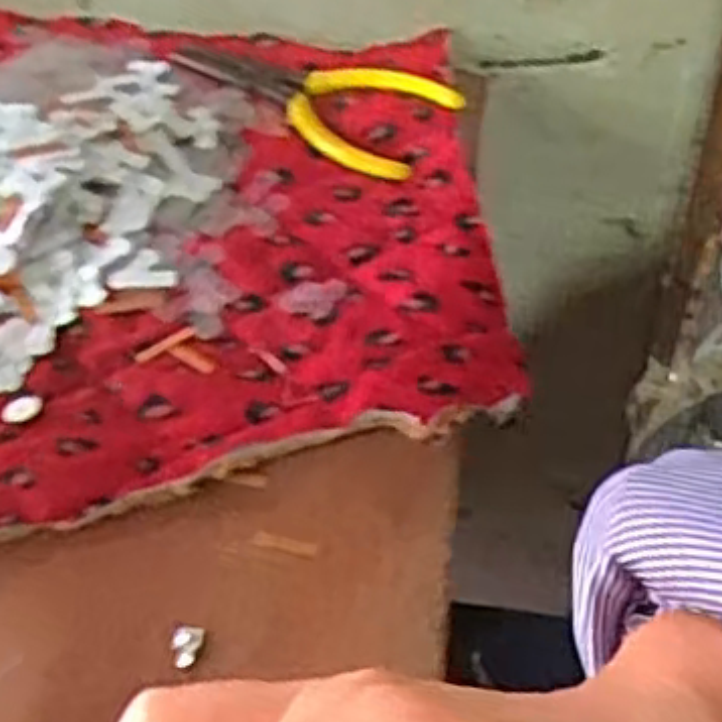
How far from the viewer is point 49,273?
45.0 centimetres

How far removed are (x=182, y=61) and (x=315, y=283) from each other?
14.4 cm

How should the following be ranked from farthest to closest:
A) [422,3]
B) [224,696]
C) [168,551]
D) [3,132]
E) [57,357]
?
[422,3]
[3,132]
[57,357]
[168,551]
[224,696]

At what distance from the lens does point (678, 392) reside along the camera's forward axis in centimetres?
136.3

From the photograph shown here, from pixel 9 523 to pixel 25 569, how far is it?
1.7cm

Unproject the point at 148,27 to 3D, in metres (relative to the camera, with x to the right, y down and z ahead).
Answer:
(-0.093, -0.145, 0.548)

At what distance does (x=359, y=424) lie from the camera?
1.328 feet

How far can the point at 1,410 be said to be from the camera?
410 millimetres

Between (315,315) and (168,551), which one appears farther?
(315,315)

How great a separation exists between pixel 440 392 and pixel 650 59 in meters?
0.223

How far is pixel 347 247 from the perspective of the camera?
1.510 feet

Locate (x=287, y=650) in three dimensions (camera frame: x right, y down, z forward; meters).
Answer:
(-0.022, 0.087, 0.359)

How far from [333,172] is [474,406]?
124 mm

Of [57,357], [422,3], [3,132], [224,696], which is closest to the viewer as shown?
[224,696]

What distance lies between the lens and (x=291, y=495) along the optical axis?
1.288 feet

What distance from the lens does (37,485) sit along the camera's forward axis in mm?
393

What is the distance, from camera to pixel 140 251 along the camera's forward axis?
1.502 feet

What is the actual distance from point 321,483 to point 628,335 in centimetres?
32.0

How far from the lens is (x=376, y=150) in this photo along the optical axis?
49.6 cm

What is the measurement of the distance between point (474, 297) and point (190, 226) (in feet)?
0.370

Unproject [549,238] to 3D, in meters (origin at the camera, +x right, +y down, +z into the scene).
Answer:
(0.097, -0.062, 0.625)

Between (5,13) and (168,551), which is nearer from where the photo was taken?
(168,551)

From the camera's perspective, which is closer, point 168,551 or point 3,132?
point 168,551
